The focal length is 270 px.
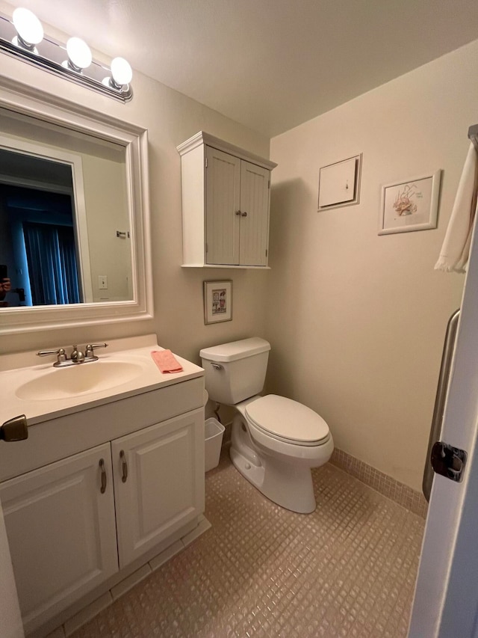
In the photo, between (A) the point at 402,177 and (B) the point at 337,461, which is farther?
(B) the point at 337,461

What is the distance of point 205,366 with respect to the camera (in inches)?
65.8

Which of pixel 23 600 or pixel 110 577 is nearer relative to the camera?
pixel 23 600

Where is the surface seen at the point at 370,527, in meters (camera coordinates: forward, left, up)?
(1.35, -0.65, -1.04)

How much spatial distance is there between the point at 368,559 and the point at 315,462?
17.2 inches

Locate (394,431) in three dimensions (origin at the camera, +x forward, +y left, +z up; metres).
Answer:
(1.49, -0.86, -0.62)

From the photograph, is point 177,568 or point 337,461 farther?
point 337,461

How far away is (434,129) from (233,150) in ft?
3.09

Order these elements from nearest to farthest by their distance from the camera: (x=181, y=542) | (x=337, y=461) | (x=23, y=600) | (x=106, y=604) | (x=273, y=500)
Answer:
(x=23, y=600)
(x=106, y=604)
(x=181, y=542)
(x=273, y=500)
(x=337, y=461)

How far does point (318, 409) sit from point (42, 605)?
155 cm

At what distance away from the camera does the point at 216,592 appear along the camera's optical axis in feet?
3.48

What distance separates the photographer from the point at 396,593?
3.51 ft

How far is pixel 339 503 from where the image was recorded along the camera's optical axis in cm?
149

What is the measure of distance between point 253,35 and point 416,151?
87cm

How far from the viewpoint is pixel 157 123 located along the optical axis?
1381 mm

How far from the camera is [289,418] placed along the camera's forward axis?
58.2 inches

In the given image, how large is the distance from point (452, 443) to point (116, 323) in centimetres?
134

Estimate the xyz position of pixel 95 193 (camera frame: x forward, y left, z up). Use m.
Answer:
(1.27, 0.67, 0.59)

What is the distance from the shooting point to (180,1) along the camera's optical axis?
96cm

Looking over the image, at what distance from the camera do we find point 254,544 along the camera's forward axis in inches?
49.4

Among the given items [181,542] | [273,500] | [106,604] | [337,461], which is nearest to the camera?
[106,604]

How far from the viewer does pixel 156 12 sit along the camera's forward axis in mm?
999

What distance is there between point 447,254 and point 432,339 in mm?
662
